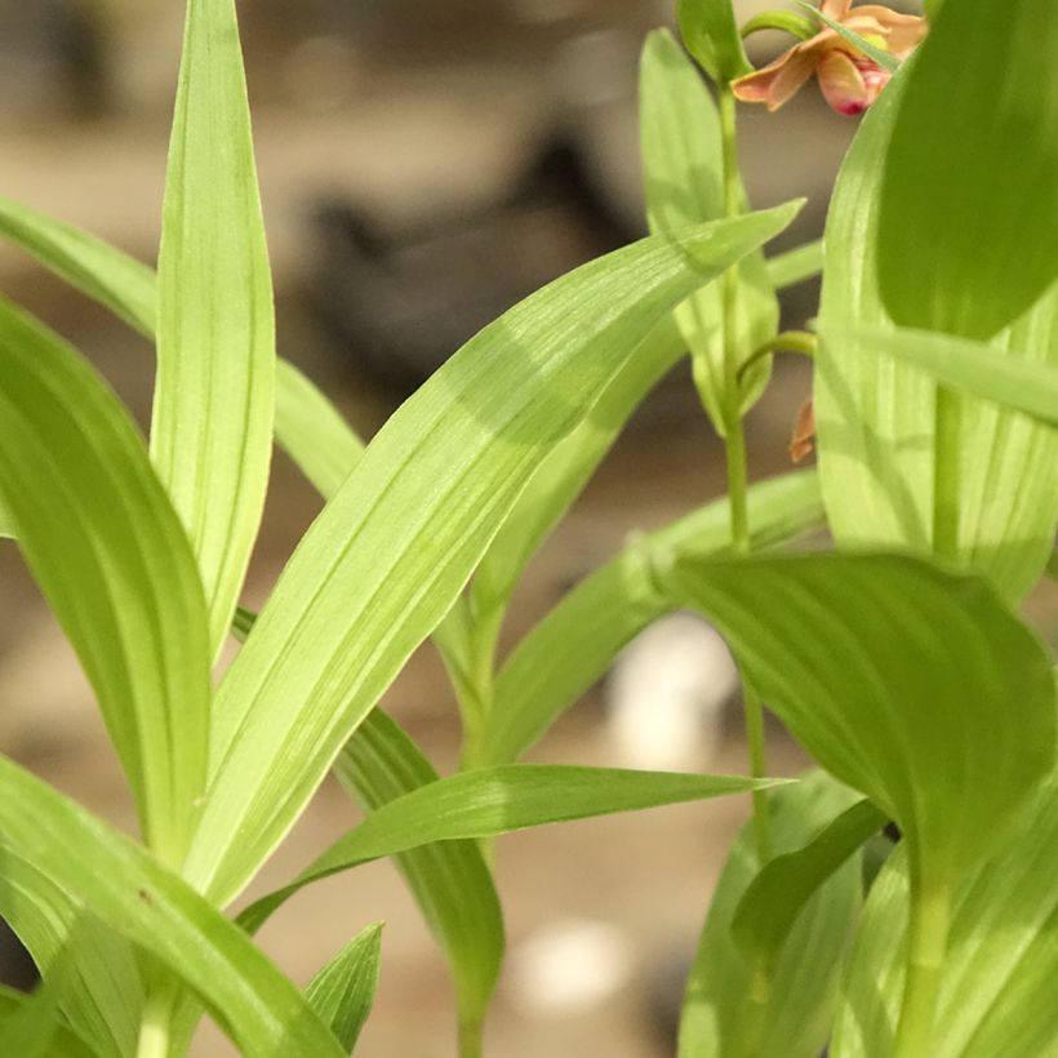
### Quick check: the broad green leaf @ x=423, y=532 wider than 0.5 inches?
yep

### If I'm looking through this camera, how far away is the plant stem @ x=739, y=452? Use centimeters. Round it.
46 centimeters

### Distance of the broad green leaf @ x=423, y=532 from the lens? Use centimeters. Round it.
41 centimeters

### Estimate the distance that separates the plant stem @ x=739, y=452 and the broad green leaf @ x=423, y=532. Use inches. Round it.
3 inches

